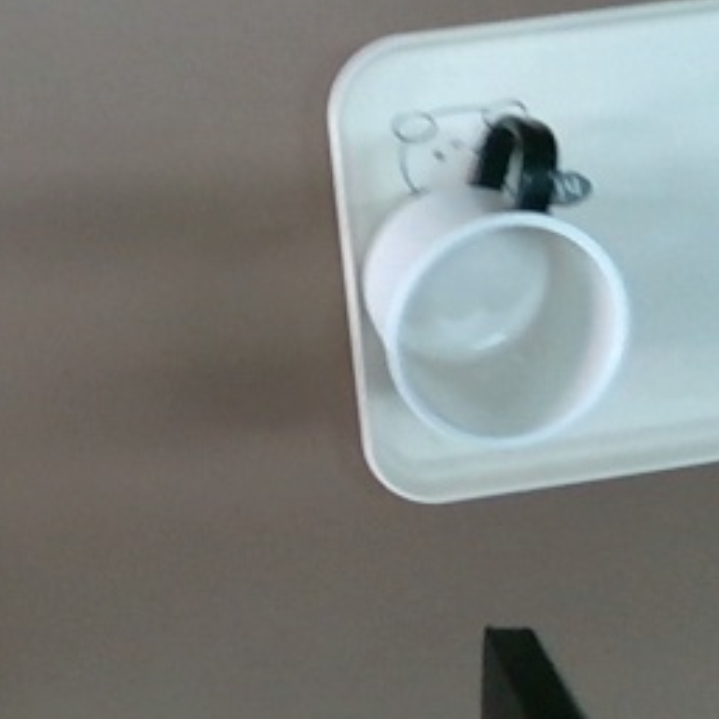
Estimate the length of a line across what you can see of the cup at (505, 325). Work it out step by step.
Real size ~ 11.1 cm
Endpoints: (439, 191), (556, 429)
Size in the image = sqrt((556 - 439)**2 + (429 - 191)**2) = 265 px
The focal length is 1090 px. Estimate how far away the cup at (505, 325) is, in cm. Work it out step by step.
Distance from the camera = focal length * real size / size in the image = 1090 * 11.1 / 265 = 45.7 cm
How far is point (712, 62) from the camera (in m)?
0.482
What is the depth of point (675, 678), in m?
0.559
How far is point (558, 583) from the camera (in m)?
0.541
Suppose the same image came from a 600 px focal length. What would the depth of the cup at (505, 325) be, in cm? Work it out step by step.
Distance from the camera = focal length * real size / size in the image = 600 * 11.1 / 265 = 25.1 cm
